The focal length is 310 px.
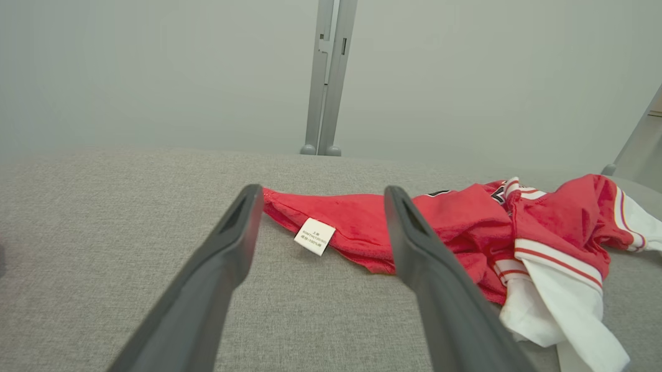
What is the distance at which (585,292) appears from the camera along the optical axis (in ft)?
0.764

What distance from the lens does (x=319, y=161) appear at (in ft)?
1.425

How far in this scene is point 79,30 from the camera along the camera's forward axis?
559mm

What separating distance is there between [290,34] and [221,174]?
0.423 metres

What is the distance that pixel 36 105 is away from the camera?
2.018 feet

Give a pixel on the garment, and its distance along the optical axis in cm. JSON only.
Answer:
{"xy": [456, 226], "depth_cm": 24.6}

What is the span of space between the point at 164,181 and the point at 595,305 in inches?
16.11

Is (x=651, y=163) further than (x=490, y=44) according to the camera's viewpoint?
Yes

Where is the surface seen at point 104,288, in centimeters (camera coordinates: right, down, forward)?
(-16.4, 7.5, 20.8)

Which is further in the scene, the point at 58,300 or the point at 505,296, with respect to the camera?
the point at 505,296

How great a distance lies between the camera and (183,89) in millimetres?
659

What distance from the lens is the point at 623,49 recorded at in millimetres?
790

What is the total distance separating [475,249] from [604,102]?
94.4cm

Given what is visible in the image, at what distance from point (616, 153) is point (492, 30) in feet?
2.144

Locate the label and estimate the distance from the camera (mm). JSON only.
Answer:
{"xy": [314, 235], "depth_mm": 251}

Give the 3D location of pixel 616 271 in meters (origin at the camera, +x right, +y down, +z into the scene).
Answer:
(0.286, 0.086, 0.309)

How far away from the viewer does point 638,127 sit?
0.942 m

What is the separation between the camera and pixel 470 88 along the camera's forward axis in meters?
0.777

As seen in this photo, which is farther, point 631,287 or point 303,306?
point 631,287
